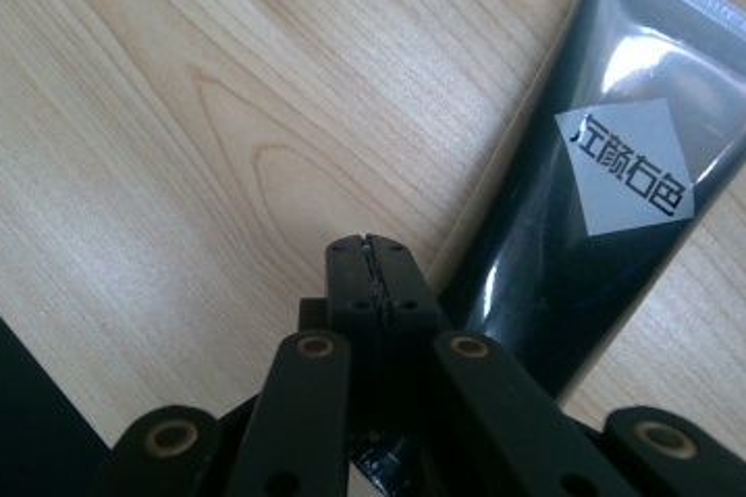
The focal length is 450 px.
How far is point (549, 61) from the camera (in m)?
0.111
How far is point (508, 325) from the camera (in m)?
0.090
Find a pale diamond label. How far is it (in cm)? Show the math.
Pixel: (622, 140)
Opposite edges: (610, 104), (645, 226)
Apparent size = √((645 - 610)² + (226 - 104)²) = 127 px
Actual size ≈ 2.9 cm
Depth = focal length · actual size / apparent size = 450 · 2.9 / 127 = 10.3 cm
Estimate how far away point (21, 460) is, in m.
0.146
